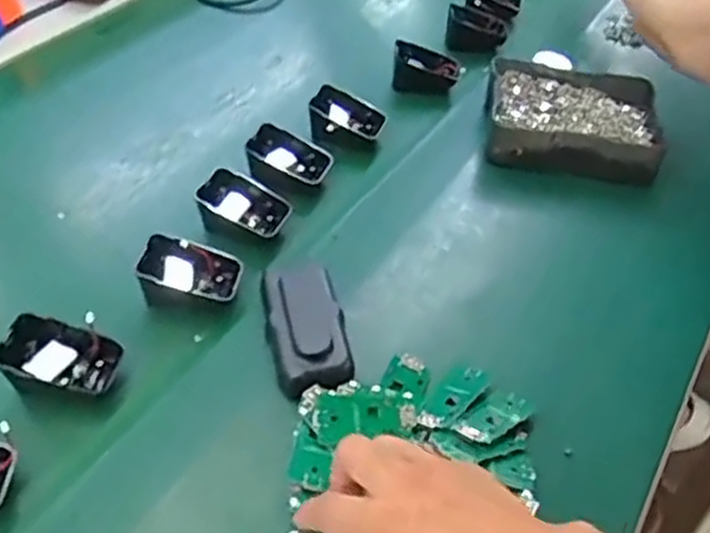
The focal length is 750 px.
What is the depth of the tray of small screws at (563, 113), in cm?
72.3
